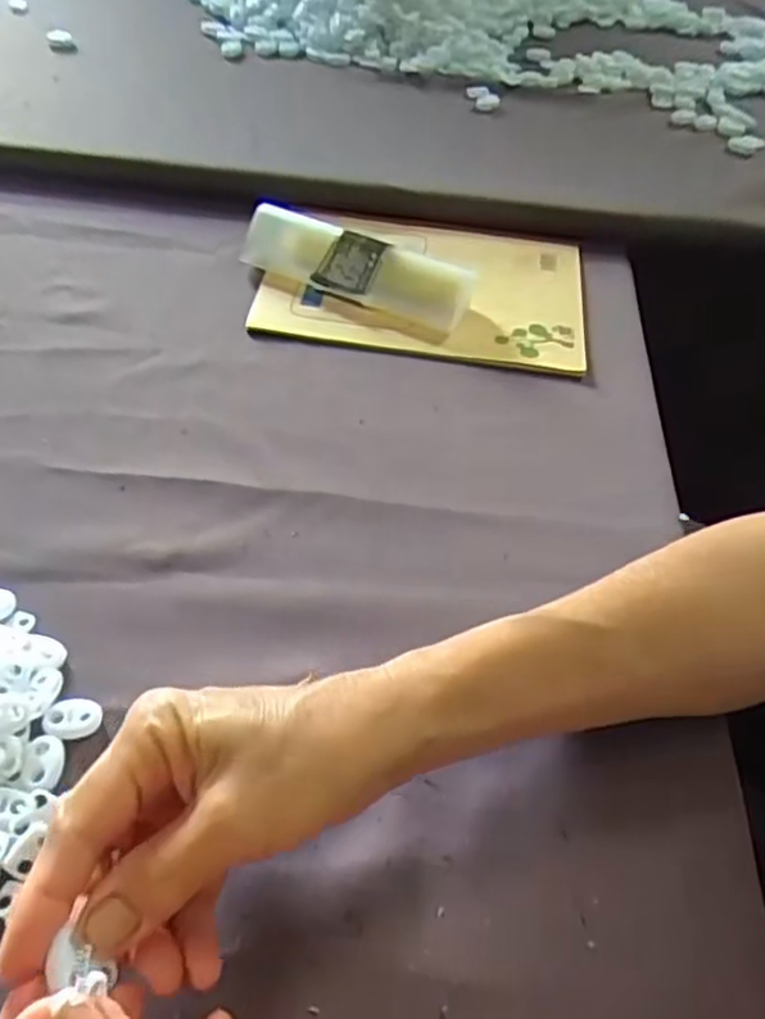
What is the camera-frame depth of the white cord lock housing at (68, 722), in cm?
31.7
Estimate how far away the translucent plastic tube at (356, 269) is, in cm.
50.1
